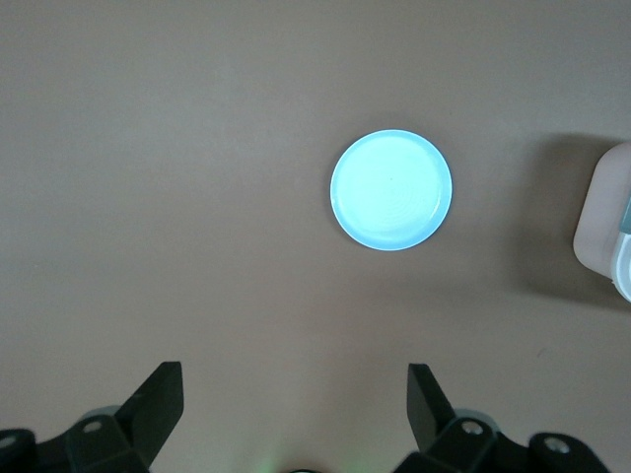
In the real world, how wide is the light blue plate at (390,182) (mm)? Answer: 186 mm
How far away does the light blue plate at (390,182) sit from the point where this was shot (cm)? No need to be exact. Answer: 60 cm
